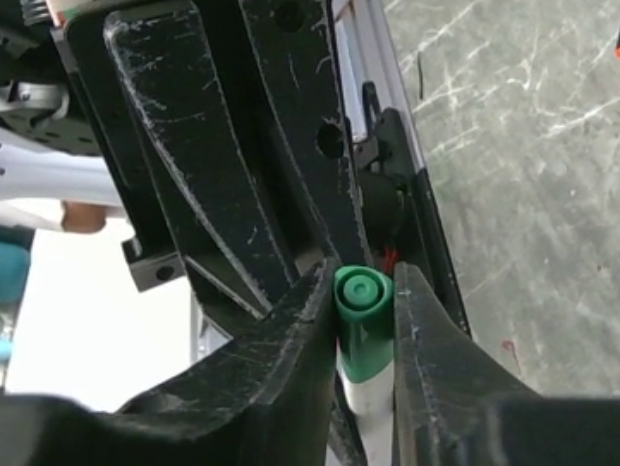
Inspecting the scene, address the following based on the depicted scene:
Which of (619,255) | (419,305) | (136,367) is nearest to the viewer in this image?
(419,305)

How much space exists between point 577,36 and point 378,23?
286mm

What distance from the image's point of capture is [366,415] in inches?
6.49

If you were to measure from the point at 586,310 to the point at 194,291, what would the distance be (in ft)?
0.794

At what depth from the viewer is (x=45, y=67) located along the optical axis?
0.260 metres

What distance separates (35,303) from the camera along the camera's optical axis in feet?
5.703

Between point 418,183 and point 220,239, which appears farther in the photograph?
point 418,183

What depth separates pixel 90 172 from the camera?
466 mm

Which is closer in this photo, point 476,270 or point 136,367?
point 476,270

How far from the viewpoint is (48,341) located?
1.595 meters

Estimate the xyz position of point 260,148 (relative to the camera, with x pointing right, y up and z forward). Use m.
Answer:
(-0.012, 0.022, 0.176)

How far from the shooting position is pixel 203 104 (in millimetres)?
164

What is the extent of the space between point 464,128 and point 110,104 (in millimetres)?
368

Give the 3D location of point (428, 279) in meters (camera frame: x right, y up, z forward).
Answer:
(0.088, -0.034, 0.493)

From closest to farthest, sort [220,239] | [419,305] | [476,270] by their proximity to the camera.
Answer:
[419,305] → [220,239] → [476,270]

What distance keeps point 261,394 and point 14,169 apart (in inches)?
16.83

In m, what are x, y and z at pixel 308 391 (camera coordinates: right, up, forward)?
(0.000, -0.022, 0.098)

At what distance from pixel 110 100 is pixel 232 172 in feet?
0.117

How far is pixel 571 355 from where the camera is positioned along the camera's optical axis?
0.368m

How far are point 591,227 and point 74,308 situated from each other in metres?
1.348

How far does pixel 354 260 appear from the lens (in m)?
0.175

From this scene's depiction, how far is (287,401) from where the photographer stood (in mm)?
81

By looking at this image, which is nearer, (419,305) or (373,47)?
(419,305)
